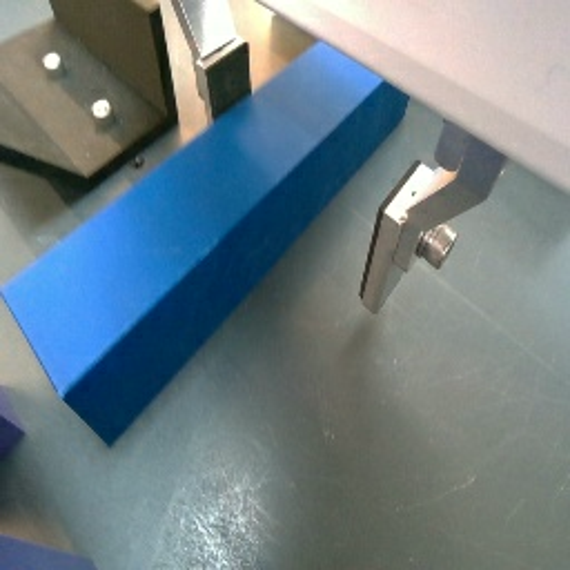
Compare the point at (279, 136) with the point at (439, 528): which one is closer to the camera?
Answer: point at (439, 528)
What depth would a depth sensor at the camera report for the point at (54, 513)? I need it in inches.
Answer: 4.4
How far does the point at (513, 479) lie from the point of view of this shot? I need it in inches.
Answer: 4.8
closer to camera: the point at (490, 234) or the point at (185, 74)?
Answer: point at (490, 234)
Depth estimate for the point at (188, 457), please. I need it in inches.
Answer: 4.7
What's the 3D distance the point at (513, 479) to the point at (188, 457)? I need it in inches.
Answer: 4.5
Roughly how far is the point at (439, 528) from the point at (54, 513) in the actual scene? I need it in inches.
Answer: 5.0
Distance from the point at (490, 234) to the point at (279, 136)? I need it in inches.
Answer: 4.4
